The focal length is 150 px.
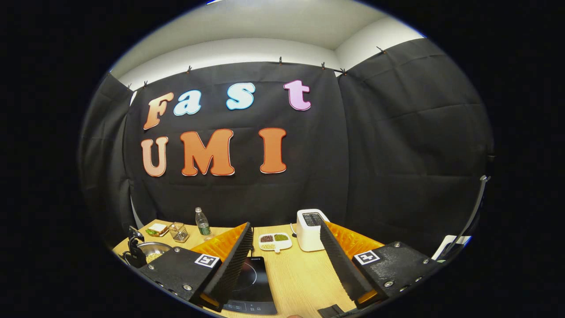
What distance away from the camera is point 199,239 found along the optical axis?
55.7 centimetres

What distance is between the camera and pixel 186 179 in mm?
737

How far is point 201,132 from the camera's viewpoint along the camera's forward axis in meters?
0.767

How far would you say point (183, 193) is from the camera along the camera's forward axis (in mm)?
730

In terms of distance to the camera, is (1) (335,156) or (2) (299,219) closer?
(2) (299,219)

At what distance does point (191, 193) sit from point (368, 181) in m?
1.135

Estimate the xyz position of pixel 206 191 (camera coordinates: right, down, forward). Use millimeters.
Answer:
(-477, 208, 766)

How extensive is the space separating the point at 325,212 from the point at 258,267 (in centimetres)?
64.4

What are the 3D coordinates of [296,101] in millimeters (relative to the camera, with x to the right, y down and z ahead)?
(92, -473, 892)

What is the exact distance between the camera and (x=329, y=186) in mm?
898

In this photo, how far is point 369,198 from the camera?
75.5 centimetres

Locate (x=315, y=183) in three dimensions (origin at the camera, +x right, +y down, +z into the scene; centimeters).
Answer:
(20.8, 15.5, 88.8)

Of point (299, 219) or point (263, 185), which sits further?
point (263, 185)

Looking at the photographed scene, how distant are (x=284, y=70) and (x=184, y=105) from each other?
81.4 centimetres

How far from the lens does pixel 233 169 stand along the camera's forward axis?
0.801 meters

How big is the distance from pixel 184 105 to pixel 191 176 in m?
0.568

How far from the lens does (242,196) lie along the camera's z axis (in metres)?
0.807

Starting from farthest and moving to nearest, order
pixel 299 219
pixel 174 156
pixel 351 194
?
pixel 351 194 > pixel 174 156 > pixel 299 219

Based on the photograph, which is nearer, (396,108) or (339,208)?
(396,108)

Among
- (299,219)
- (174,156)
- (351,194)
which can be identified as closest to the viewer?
(299,219)

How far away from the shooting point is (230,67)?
837 mm

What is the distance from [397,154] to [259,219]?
0.947 metres

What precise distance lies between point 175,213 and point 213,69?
1274mm
